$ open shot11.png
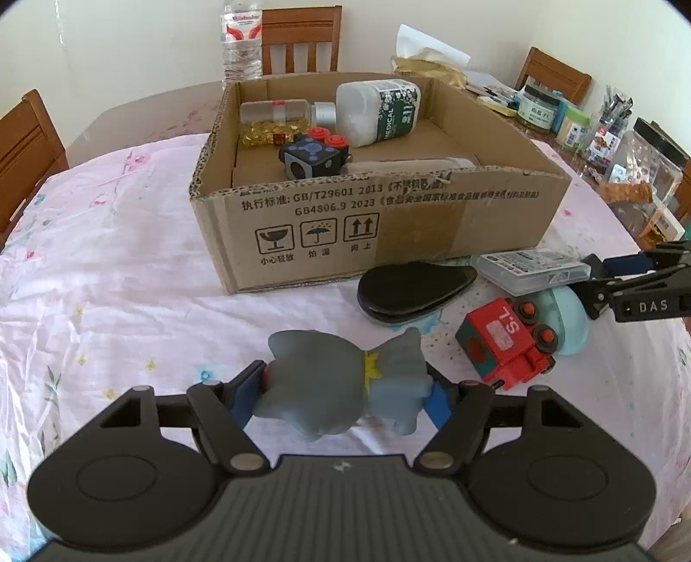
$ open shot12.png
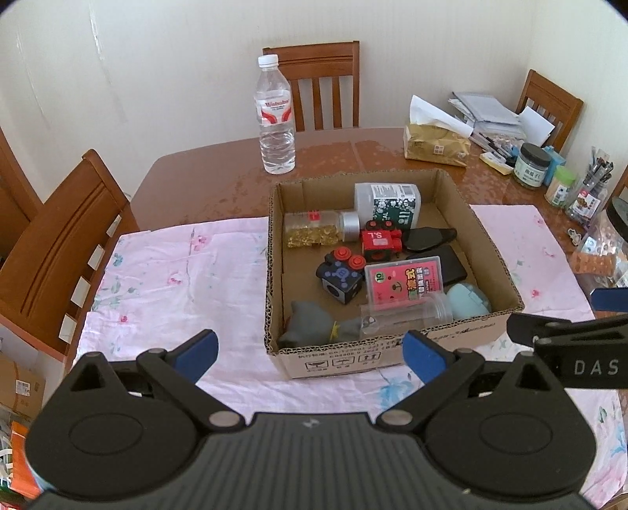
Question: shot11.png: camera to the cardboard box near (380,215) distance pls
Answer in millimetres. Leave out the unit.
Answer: 176

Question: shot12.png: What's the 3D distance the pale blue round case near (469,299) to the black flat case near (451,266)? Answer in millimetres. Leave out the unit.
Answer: 56

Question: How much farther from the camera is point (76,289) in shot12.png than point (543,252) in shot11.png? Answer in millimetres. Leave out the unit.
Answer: 214

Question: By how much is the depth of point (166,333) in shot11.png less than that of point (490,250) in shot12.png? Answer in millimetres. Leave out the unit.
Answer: 115

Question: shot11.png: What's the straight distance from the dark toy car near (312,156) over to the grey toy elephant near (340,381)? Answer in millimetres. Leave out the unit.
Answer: 170

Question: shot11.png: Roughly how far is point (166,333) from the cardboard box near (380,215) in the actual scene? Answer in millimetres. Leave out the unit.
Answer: 147

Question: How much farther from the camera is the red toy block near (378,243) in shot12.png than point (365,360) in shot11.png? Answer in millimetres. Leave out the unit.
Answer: 213

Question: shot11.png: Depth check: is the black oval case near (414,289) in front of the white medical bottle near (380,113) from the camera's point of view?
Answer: yes

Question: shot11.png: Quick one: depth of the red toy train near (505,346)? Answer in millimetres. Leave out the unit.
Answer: 157

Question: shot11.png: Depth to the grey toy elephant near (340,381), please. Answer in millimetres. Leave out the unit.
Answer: 127

